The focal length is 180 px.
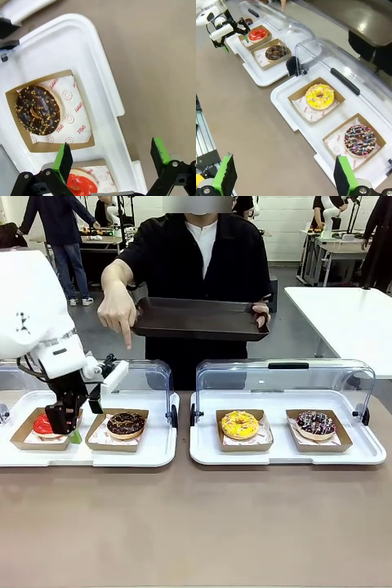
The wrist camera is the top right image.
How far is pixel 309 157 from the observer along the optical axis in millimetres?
518

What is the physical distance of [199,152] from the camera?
733mm

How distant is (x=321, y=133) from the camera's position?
0.547 metres

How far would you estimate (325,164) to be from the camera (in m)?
0.475

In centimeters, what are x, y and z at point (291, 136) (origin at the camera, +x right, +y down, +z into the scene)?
(-0.6, 11.9, 56.7)

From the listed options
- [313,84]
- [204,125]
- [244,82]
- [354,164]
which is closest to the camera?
[354,164]

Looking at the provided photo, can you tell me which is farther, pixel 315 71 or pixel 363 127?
pixel 315 71

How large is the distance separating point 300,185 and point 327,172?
0.278ft

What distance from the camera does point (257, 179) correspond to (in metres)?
0.498

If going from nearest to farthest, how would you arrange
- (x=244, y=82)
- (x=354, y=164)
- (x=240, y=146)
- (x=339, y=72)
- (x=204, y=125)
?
1. (x=339, y=72)
2. (x=354, y=164)
3. (x=240, y=146)
4. (x=244, y=82)
5. (x=204, y=125)

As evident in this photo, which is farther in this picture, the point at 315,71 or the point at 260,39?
the point at 260,39

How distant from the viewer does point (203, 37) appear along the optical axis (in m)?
2.613

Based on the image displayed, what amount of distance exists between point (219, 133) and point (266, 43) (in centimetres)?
45.4

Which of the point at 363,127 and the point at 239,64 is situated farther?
the point at 239,64

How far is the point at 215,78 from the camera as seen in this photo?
30.54 inches

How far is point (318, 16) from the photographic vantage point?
2487 mm

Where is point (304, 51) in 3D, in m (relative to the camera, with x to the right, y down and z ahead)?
(0.031, -0.133, 0.512)

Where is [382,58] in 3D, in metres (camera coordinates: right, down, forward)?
(0.372, -0.165, 0.697)

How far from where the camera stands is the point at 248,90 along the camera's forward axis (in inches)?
27.60

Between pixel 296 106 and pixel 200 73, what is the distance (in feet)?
1.742

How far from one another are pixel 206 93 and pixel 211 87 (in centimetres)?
3.5

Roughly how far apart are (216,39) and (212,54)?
39.4 centimetres

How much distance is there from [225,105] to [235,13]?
9.135 ft
